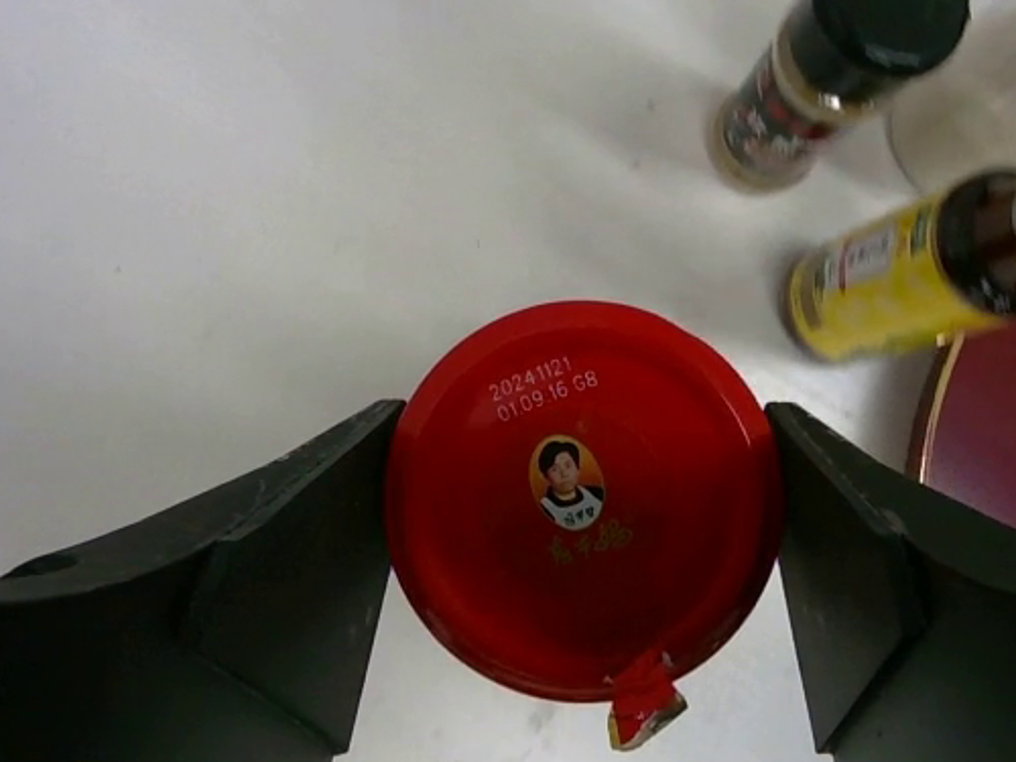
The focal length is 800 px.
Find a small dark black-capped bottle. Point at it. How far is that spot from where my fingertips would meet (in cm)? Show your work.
Where the fingertips would meet: at (585, 421), depth ≈ 14.9 cm
Small dark black-capped bottle: at (880, 17), depth ≈ 19.1 cm
Ahead = object depth - fingertip depth = 19.1 - 14.9 = 4.2 cm
Right of the fingertips ≈ 7.0 cm
Down from the fingertips ≈ -9.3 cm
Straight-line distance = √(ahead² + right² + down²) = √(4.2² + 7.0² + (-9.3)²) = 12.4 cm
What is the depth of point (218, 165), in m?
0.266
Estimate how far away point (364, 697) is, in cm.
25.0
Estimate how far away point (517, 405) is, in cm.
12.7
